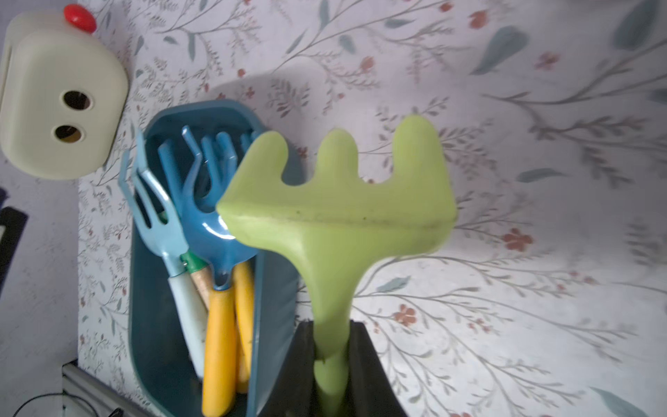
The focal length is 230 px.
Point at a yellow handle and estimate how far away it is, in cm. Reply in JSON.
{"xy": [219, 390], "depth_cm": 18.9}
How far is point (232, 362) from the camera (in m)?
0.194
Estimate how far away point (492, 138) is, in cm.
15.4
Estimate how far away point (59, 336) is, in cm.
47.1
